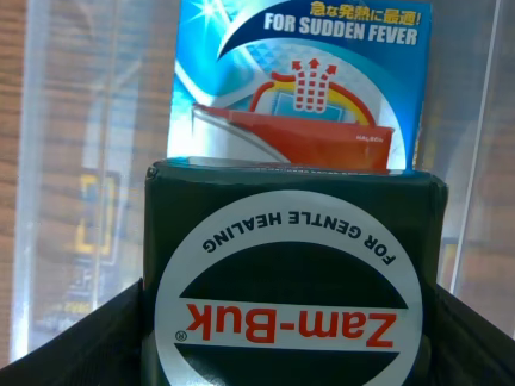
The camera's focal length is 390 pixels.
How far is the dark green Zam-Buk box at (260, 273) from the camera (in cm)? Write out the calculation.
Physical size ≈ 6.0 cm
Opposite edges: (145, 271), (434, 278)
Size in pixels = sqrt((434 - 145)^2 + (278 - 271)^2) = 289 px
Distance = focal length * physical size / size in pixels = 390 * 6.0 / 289 = 8.1 cm
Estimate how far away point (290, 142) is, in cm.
14.5
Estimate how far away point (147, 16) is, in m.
0.188
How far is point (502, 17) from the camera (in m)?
0.187
